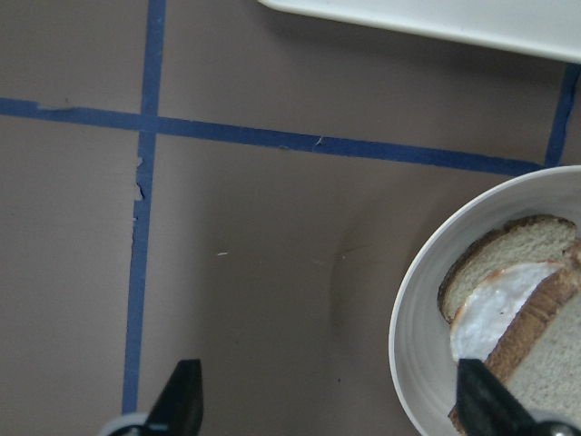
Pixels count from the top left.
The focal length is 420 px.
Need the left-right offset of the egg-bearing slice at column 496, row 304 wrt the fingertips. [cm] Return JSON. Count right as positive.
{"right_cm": 10.5}

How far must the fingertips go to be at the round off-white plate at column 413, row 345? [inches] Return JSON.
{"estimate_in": 4.6}

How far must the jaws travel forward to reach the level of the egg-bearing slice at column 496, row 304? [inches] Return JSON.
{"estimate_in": 3.3}

